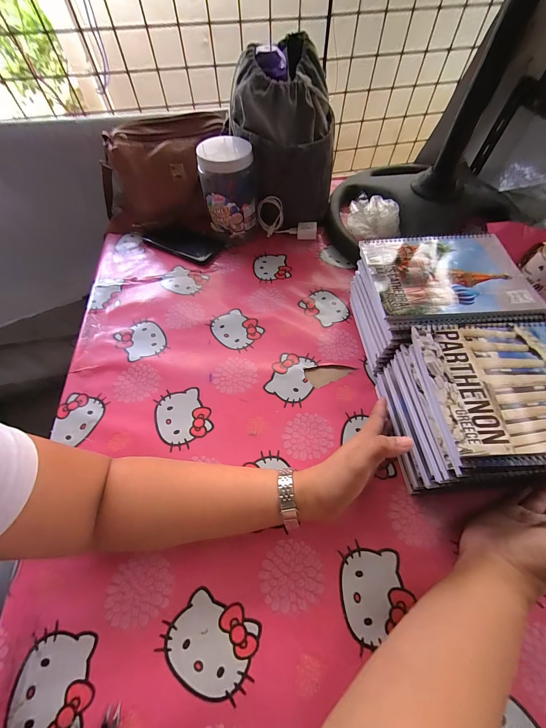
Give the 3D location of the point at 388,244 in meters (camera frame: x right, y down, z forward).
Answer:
(0.168, -0.173, 0.397)

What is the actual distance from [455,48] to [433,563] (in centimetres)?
93.6

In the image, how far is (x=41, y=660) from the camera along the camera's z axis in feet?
0.868

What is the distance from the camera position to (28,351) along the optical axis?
3.167 ft

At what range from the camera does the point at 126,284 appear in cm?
52.5

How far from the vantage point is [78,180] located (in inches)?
22.77

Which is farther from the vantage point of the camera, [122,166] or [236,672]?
[122,166]

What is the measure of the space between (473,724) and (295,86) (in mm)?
710

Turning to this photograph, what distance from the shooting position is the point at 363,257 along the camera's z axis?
0.398 m

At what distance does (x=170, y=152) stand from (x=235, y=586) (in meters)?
0.699

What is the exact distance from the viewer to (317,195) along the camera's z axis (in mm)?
568

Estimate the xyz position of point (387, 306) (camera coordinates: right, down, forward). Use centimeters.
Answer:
(14.1, -7.0, 33.8)

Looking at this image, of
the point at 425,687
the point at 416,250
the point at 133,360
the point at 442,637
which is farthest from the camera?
the point at 133,360

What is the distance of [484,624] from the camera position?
0.709 feet

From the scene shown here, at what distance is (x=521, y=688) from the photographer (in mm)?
254

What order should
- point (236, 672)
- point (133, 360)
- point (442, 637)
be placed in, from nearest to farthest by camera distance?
point (442, 637), point (236, 672), point (133, 360)

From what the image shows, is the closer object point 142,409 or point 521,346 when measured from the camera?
point 521,346

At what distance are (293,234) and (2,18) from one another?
0.577 m

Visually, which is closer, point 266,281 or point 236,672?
point 236,672

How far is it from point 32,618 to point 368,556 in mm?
355

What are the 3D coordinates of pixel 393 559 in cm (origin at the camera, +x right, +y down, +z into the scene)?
(13.2, 21.5, 30.2)

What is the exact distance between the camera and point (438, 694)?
18.9cm

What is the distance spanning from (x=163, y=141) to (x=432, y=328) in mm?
585
